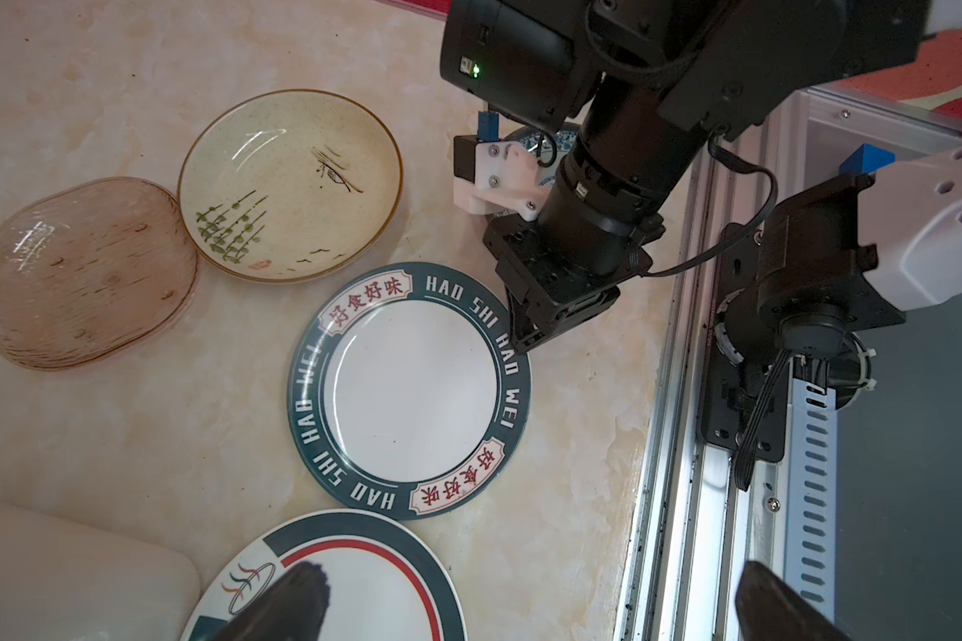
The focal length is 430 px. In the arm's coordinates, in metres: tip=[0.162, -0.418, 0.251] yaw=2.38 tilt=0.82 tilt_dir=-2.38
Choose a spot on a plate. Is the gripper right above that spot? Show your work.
Plate: pixel (408, 379)
Where the gripper would land: (507, 530)
Gap right in the image ≈ -0.082 m
Gap up in the image ≈ 0.106 m
Image right, in the arm's axes = (cos(yaw), sin(yaw)) = (cos(2.38), sin(2.38)) = (-0.724, 0.690)
Image up, in the arm's axes = (-sin(yaw), cos(yaw)) = (-0.690, -0.724)
Move = gap right * image right + gap up * image up = -0.082 * (-0.724, 0.690) + 0.106 * (-0.690, -0.724) = (-0.014, -0.133) m
Target = tip + move = (0.162, -0.418) + (-0.014, -0.133) = (0.148, -0.551) m
Distance to move = sqrt((-0.014)^2 + (-0.133)^2) = 0.134 m
Lined up (within 0.02 m)? 0.134 >= 0.02, so no
